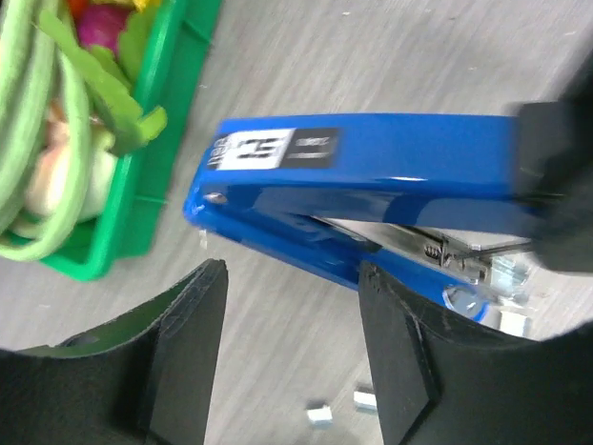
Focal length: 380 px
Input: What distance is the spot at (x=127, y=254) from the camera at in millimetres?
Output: 274
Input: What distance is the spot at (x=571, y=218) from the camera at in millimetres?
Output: 68
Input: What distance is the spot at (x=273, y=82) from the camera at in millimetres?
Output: 272
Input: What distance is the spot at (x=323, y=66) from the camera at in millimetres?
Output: 259
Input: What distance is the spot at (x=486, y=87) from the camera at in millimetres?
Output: 224
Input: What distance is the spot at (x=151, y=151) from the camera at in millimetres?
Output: 259
